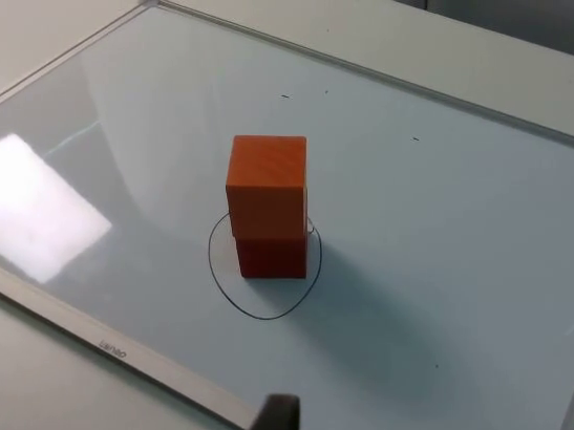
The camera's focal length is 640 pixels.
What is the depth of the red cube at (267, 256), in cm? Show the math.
True size ≈ 4.8 cm
Edges: (238, 256), (305, 256)
Size in the image = 305 − 238 = 67 px
Distance from the camera = focal length × true size ÷ size in the image = 640 × 4.8 ÷ 67 = 45.9 cm
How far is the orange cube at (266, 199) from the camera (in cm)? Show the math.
True size ≈ 6.7 cm
Edges: (266, 136), (266, 238)
Size in the image = 238 − 136 = 102 px
Distance from the camera = focal length × true size ÷ size in the image = 640 × 6.7 ÷ 102 = 42.0 cm
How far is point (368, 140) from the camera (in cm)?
58.4
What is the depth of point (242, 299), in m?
0.46
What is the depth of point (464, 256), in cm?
49.4
